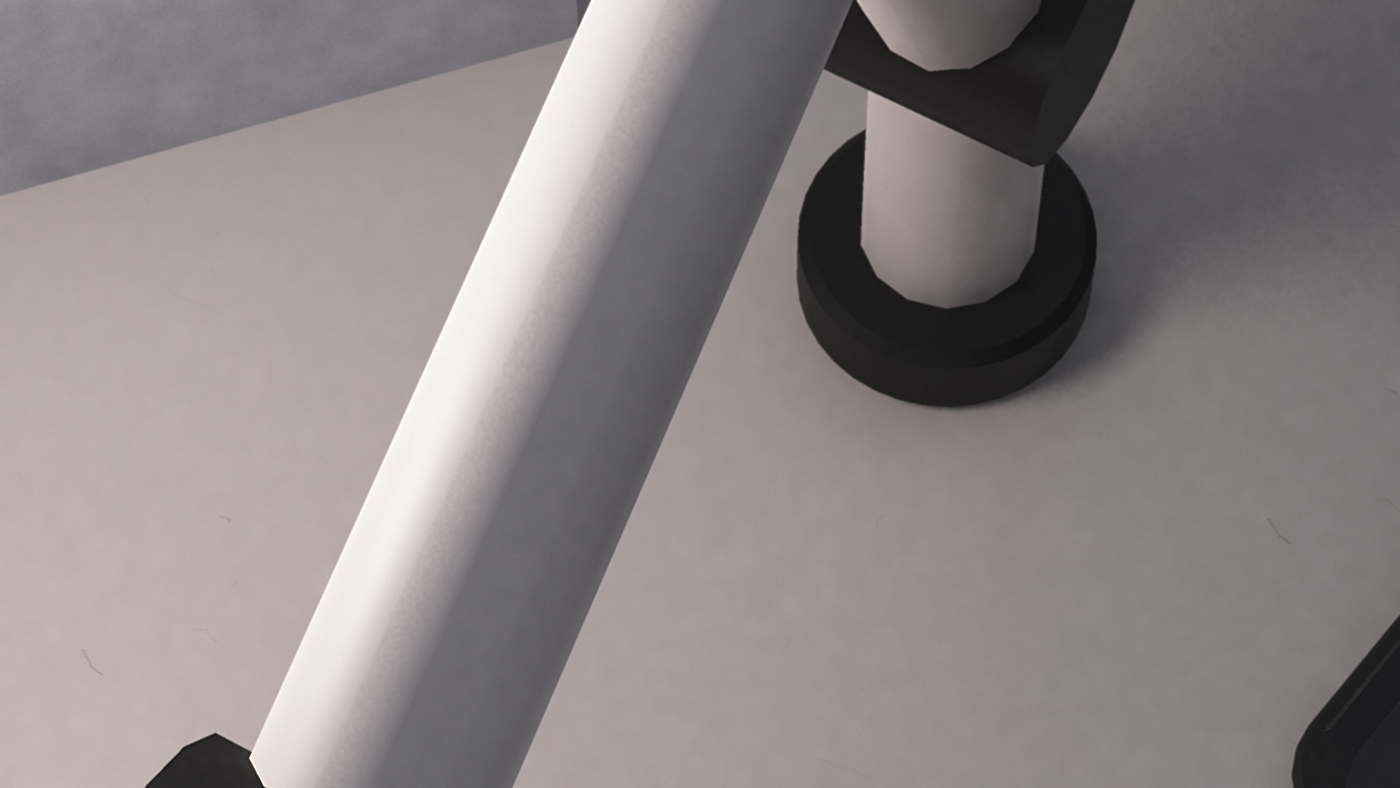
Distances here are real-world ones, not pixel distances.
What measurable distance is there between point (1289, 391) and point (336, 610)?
1.812ft

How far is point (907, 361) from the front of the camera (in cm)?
142.9

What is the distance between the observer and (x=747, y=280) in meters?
1.480

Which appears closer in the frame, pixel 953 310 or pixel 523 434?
pixel 523 434

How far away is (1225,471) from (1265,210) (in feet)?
0.336

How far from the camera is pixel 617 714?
140.5cm

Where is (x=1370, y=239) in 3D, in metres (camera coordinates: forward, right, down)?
(1.486, 0.230, -0.053)

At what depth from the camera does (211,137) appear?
1.508 metres

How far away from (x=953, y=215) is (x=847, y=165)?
88 mm

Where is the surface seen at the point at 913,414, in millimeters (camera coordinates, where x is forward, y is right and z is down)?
(1455, 72, 7)

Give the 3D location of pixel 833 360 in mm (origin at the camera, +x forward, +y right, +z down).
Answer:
(1460, 45, -11)

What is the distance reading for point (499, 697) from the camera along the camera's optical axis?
3.213 feet

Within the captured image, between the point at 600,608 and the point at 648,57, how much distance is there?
43.4cm

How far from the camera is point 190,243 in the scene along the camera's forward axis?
1.489m

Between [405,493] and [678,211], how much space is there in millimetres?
92

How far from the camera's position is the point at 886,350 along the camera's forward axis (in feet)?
4.692

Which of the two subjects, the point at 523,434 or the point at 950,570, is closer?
the point at 523,434

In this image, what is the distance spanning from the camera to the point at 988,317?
1.433 metres

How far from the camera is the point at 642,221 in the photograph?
100.4 cm

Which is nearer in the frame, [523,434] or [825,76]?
[523,434]

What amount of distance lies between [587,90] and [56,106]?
0.483m
